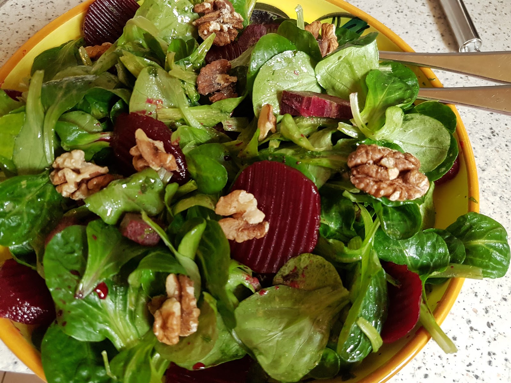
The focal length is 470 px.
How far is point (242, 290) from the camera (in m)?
0.201
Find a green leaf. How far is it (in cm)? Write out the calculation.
Location: (91, 308)
Opposite edges: (48, 244), (132, 344)
Span in pixels = sqrt((132 - 48)^2 + (344 - 244)^2) = 131 px
Physical span ≈ 5.2 cm
Distance = focal length * physical span / span in pixels = 470 * 5.2 / 131 = 18.7 cm
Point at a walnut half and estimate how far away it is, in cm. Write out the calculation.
Location: (387, 173)
Opposite edges: (348, 160), (428, 187)
Span in pixels = sqrt((428 - 348)^2 + (187 - 160)^2) = 84 px
Physical span ≈ 3.6 cm
Distance = focal length * physical span / span in pixels = 470 * 3.6 / 84 = 20.1 cm
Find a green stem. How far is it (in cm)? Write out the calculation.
Location: (459, 272)
Opposite edges: (431, 273), (482, 271)
Span in pixels = sqrt((482 - 431)^2 + (273 - 271)^2) = 51 px
Physical span ≈ 2.3 cm
Distance = focal length * physical span / span in pixels = 470 * 2.3 / 51 = 21.2 cm
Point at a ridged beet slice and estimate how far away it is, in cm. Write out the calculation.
Location: (280, 215)
Opposite edges: (273, 272), (283, 164)
Span in pixels = sqrt((283 - 273)^2 + (272 - 164)^2) = 108 px
Physical span ≈ 4.5 cm
Distance = focal length * physical span / span in pixels = 470 * 4.5 / 108 = 19.6 cm
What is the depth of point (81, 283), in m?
0.184
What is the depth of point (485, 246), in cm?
22.5
